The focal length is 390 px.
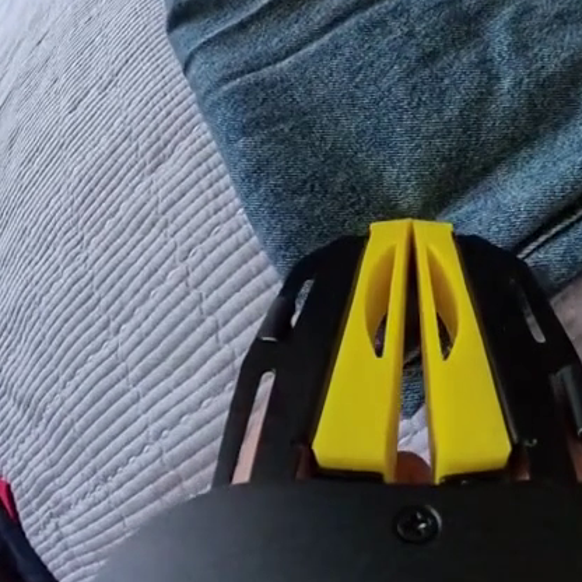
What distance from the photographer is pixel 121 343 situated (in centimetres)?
23.9

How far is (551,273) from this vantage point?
13.1 centimetres

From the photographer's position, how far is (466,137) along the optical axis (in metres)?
0.142

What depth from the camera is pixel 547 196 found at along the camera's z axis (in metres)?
0.125

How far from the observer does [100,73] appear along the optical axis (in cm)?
29.9

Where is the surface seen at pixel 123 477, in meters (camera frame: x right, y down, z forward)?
(-0.110, 0.116, 0.232)

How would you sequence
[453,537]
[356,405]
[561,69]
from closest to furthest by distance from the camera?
[453,537] < [356,405] < [561,69]

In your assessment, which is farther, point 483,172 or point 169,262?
point 169,262

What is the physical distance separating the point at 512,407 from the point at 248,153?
0.160 m

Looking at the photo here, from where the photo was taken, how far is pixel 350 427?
0.072 m

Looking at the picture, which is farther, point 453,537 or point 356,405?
point 356,405

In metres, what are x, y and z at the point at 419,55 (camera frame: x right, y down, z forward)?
(0.052, -0.105, 0.148)

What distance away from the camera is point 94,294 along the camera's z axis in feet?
0.834

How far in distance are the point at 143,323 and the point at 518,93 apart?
227mm

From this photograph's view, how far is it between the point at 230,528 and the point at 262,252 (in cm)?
14.6

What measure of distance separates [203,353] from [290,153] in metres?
0.107

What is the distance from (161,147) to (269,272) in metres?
0.119

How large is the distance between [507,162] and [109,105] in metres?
0.288

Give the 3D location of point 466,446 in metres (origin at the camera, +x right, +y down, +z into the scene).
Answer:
(0.029, 0.029, 0.063)

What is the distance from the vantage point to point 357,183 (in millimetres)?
164

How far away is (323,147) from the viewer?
0.170 metres

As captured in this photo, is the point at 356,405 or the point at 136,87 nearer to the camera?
the point at 356,405

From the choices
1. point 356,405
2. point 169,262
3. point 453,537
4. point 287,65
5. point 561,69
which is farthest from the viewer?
point 169,262
